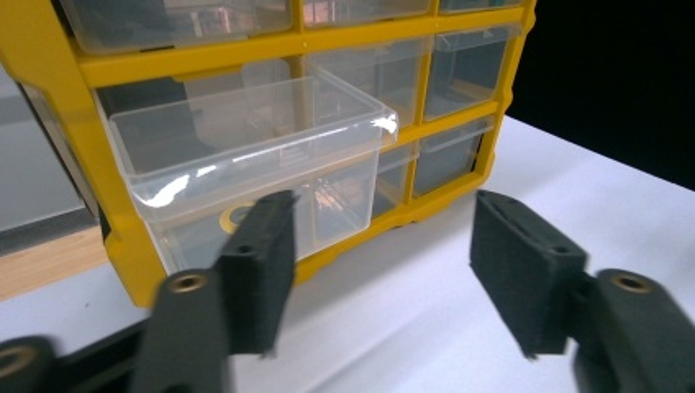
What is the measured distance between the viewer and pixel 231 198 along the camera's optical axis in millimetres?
134

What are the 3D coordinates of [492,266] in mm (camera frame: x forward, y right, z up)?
(91, 37, -18)

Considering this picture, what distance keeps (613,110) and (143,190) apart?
0.86 m

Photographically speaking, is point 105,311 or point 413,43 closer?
point 413,43

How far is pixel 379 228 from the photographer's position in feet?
1.22

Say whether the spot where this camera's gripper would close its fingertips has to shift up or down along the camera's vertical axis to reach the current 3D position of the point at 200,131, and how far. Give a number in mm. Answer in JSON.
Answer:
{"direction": "up", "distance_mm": 45}

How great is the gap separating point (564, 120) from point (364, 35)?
730 millimetres

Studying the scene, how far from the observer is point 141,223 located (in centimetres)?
21.2

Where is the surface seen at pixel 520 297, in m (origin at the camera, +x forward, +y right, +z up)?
(0.080, 0.039, -0.023)

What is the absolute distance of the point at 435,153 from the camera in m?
0.38

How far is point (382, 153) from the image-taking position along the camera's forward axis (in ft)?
1.04

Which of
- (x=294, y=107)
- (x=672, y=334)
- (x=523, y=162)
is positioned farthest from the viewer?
(x=523, y=162)

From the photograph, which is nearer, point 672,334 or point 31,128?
point 672,334

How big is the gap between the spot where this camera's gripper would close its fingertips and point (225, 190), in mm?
59

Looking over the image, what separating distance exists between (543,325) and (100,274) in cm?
38.1

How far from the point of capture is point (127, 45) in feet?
0.57

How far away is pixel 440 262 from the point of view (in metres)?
0.36

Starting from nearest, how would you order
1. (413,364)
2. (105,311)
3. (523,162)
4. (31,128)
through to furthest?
(413,364) → (105,311) → (523,162) → (31,128)

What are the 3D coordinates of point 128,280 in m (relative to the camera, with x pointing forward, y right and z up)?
(0.223, -0.139, -0.053)

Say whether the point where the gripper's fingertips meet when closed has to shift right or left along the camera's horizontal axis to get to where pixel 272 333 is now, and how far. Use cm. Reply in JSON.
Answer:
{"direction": "left", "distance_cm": 2.7}

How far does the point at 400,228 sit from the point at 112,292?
286 mm

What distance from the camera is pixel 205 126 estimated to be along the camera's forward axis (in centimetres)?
20.7

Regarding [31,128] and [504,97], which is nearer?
[504,97]

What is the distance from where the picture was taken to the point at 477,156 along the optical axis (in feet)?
1.46

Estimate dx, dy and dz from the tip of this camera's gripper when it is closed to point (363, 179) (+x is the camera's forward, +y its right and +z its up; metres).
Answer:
(0.080, -0.002, 0.017)

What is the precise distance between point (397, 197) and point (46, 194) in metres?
1.28

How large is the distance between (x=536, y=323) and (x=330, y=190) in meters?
0.12
